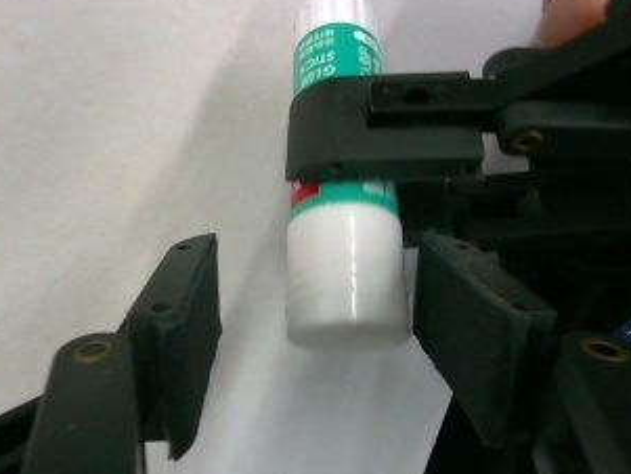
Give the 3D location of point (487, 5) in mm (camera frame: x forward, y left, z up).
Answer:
(204, -75, 101)

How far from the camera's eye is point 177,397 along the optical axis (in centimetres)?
7.1

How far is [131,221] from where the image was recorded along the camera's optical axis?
0.145 meters

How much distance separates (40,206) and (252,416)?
0.095 m

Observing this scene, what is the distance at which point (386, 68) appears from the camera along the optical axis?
0.601 feet

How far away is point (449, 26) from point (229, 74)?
0.321 ft

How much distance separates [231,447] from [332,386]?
0.037 metres

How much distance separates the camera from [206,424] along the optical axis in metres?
0.139

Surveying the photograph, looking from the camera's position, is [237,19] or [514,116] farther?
[237,19]

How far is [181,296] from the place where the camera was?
0.251 feet

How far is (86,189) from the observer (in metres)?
0.143

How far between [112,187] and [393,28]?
0.128 metres

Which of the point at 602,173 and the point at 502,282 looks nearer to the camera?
the point at 502,282

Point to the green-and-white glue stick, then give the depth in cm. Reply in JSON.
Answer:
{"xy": [346, 254], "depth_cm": 11.1}

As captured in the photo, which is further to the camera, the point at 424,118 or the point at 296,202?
the point at 296,202

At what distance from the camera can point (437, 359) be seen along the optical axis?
9.4 centimetres

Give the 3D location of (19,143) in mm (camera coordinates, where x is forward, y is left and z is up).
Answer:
(140, 96, 30)

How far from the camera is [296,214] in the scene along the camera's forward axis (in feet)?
0.351
